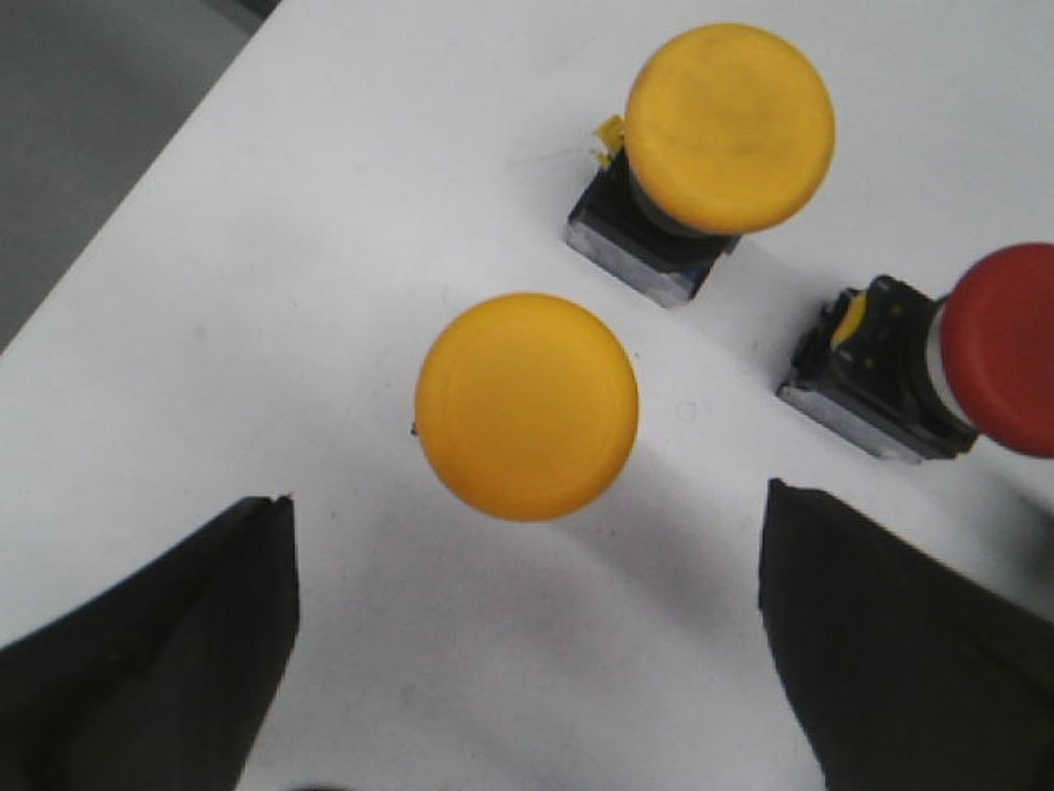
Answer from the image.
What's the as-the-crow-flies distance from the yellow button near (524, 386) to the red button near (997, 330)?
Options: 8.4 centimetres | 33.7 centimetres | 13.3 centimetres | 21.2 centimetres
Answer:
8.4 centimetres
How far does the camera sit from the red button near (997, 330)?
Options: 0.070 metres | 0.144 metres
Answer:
0.144 metres
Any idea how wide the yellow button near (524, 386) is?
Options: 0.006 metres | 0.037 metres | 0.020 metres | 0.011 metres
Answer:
0.037 metres
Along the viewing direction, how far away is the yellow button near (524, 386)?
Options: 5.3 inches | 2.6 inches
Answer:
5.3 inches
